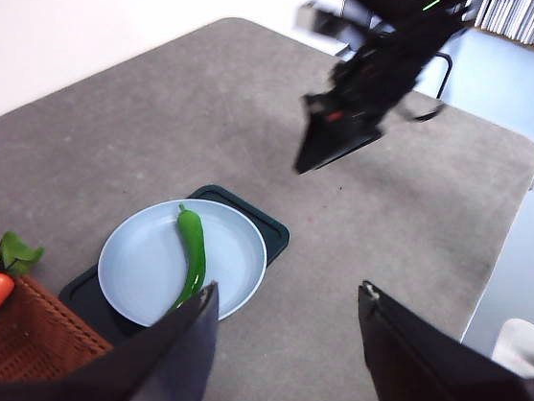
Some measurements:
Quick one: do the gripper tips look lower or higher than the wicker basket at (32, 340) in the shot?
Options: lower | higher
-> higher
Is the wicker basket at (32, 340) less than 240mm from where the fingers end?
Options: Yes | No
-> No
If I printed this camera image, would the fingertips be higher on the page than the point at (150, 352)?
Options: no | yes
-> yes
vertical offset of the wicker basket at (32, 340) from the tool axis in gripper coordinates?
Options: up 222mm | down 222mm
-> down 222mm
